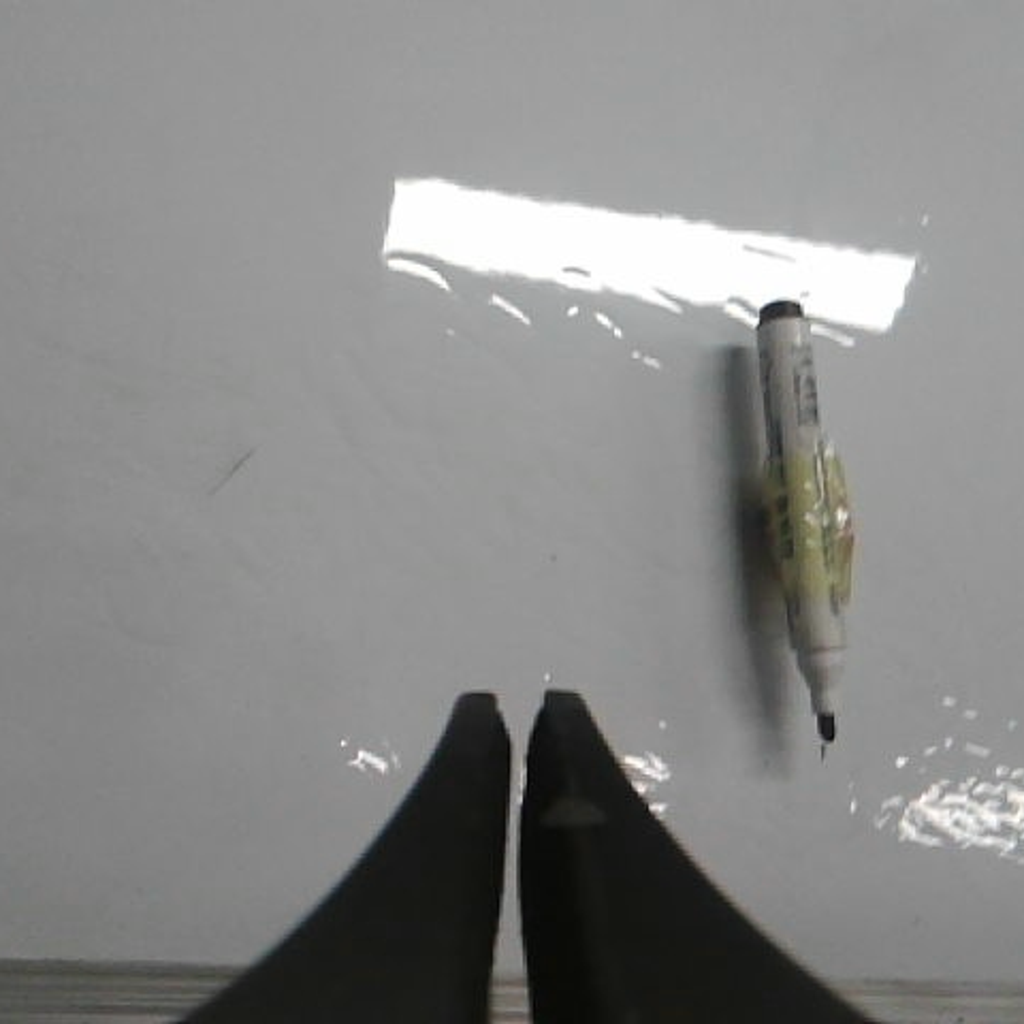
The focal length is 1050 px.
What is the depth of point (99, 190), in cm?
29.8
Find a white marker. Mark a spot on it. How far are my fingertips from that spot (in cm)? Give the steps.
Where the fingertips would meet: pixel (520, 768), depth ≈ 11.6 cm
White marker: pixel (805, 481), depth ≈ 30.0 cm
Forward = object depth − fingertip depth = 30.0 − 11.6 = 18.4 cm
Right of the fingertips ≈ 8.1 cm
Down from the fingertips ≈ -3.0 cm
Total distance = √(forward² + right² + down²) = √(18.4² + 8.1² + (-3.0)²) = 20.3 cm
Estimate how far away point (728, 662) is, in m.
0.313
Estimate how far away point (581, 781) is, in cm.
9.2
